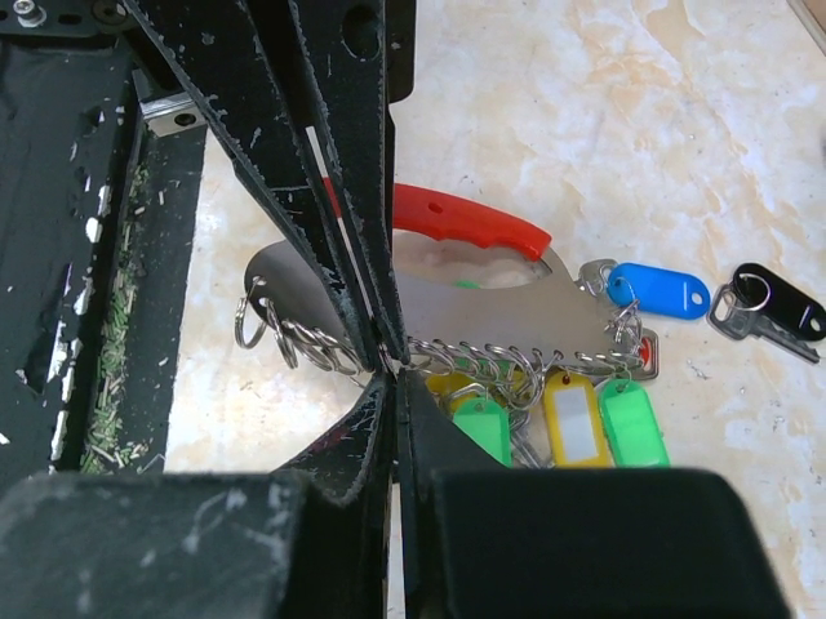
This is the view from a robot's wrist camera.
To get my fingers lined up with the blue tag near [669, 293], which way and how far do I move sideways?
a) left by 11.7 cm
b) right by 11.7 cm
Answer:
b
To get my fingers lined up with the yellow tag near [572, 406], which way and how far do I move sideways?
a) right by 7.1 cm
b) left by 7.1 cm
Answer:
a
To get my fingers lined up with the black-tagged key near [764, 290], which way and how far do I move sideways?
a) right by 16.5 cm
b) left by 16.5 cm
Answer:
a
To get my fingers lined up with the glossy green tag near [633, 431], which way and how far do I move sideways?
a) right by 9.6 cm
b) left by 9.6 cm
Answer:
a
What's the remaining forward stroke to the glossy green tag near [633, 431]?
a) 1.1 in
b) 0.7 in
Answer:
b
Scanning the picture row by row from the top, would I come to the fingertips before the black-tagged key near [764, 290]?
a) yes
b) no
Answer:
b
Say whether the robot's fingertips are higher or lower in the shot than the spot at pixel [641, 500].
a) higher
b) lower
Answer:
a
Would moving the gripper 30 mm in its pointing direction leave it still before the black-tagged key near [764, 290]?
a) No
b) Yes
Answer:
b
